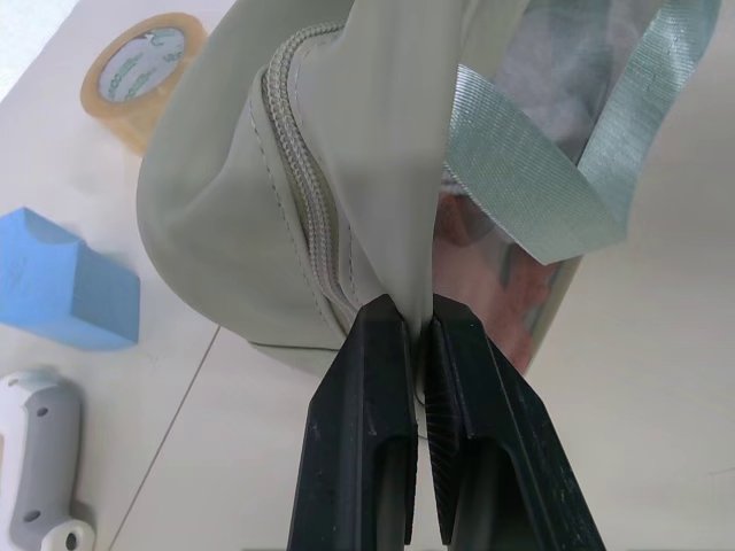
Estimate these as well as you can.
Measured in 3D, the distance from point (45, 331) to point (625, 84) is 30.7 centimeters.
Of point (90, 287) and point (180, 188), the lower depth value goes to point (180, 188).
From the camera's viewpoint, the closer of point (45, 331) and point (504, 108) is point (504, 108).
In the depth comparison of point (533, 195) and point (625, 84), the closer one is point (533, 195).
From the viewpoint of this photo, point (52, 366) is 29.5 centimeters away.
